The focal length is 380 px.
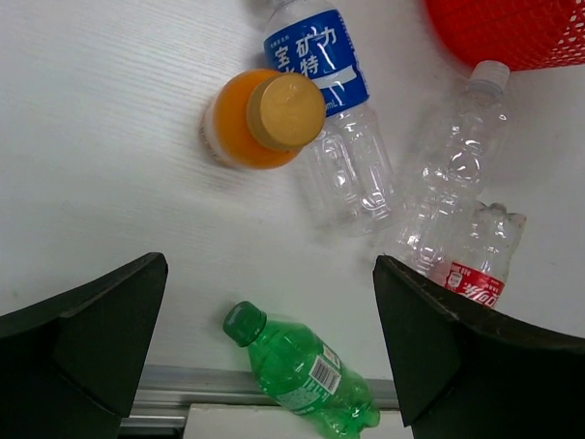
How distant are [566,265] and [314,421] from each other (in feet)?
1.20

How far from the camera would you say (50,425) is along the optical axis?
7.8 centimetres

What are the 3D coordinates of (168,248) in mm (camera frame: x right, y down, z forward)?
(-97, 22, 295)

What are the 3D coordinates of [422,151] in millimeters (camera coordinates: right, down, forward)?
(124, -65, 366)

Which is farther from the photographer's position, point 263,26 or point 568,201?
point 568,201

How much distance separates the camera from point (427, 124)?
1.195ft

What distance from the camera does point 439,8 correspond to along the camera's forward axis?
340mm

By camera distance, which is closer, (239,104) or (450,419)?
(450,419)

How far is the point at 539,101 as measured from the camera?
0.41m

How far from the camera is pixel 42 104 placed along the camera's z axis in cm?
25.1

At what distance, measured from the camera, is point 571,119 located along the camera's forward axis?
432 millimetres

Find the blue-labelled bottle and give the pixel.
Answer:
(328, 101)

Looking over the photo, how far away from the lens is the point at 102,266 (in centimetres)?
27.9

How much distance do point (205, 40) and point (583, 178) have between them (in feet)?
1.48

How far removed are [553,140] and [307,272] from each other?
0.32 m

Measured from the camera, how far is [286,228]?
1.075ft

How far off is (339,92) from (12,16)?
0.22 metres

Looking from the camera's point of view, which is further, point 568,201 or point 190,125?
point 568,201
